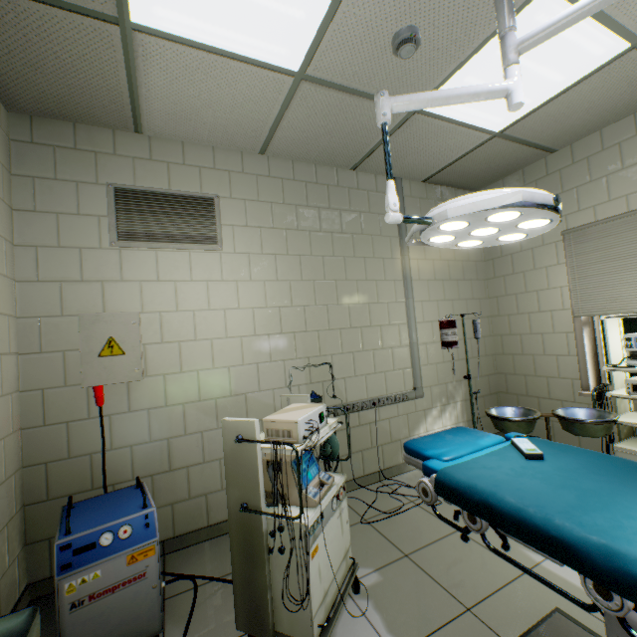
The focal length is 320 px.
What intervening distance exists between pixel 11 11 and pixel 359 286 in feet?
9.58

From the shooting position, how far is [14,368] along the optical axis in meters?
2.09

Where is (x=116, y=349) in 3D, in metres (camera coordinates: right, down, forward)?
(-1.43, 0.22, 2.27)

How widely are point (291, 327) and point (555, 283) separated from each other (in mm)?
2962

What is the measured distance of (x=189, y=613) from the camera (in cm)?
179

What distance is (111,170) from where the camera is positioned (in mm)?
2479

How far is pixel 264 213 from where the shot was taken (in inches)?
118

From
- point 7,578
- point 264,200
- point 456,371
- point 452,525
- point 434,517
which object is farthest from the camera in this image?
point 456,371

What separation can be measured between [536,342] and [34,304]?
4795mm

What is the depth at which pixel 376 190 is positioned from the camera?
3.59m

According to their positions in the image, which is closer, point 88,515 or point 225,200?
point 88,515

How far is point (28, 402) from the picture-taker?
2156mm

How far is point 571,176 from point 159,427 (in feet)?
15.1

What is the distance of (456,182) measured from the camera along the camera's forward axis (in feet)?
13.0

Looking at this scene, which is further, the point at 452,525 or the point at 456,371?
the point at 456,371

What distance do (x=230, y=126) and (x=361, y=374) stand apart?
254 centimetres

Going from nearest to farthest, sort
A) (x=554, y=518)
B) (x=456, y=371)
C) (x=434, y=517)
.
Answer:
(x=554, y=518)
(x=434, y=517)
(x=456, y=371)

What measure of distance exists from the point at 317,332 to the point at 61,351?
6.59 feet

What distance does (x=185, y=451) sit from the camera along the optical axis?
2.54 metres

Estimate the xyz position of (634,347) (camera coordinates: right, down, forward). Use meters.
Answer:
(2.50, 0.23, 2.52)

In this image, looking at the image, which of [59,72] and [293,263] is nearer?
[59,72]

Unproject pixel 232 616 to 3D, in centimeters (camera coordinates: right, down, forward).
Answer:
(-49, 171, 182)

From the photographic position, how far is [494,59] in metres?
2.12
